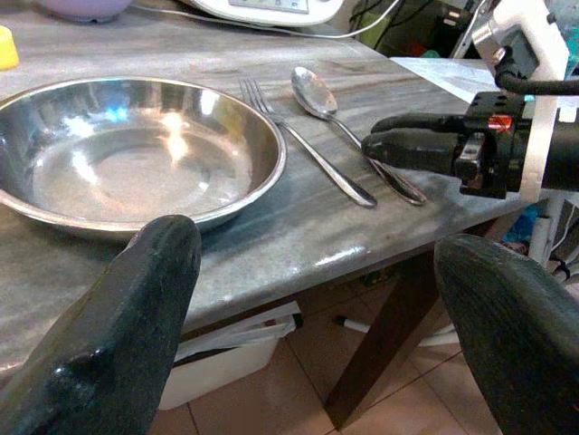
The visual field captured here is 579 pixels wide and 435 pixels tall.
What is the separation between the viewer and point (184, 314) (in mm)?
89

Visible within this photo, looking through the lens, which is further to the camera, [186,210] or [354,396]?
[354,396]

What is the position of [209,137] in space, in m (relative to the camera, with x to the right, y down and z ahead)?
(-0.059, -0.056, 0.261)

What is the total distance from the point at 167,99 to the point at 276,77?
0.173 m

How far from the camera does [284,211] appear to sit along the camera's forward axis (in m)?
0.231

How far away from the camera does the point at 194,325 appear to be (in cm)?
17.4

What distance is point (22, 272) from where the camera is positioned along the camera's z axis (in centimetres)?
16.4

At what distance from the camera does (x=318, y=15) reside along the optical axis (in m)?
0.540

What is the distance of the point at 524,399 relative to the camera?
6.6cm

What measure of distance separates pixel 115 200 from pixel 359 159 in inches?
7.21

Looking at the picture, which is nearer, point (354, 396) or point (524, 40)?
point (524, 40)

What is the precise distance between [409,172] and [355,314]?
80.9cm

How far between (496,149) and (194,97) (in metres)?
0.201

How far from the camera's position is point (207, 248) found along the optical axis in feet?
0.645

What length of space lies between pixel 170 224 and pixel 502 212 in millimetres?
294

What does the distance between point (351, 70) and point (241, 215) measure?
333 mm

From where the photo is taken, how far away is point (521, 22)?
0.575 ft

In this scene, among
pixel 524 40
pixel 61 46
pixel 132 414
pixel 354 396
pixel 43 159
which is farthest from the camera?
pixel 354 396

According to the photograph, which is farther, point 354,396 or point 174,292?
point 354,396

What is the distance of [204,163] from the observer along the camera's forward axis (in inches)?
9.71

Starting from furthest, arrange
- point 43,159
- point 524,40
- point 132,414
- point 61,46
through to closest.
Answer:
1. point 61,46
2. point 43,159
3. point 524,40
4. point 132,414

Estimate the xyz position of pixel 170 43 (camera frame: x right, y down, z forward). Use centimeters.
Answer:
(-13.9, -19.5, 41.6)

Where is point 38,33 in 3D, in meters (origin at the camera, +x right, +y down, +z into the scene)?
(-0.254, -0.182, 0.366)
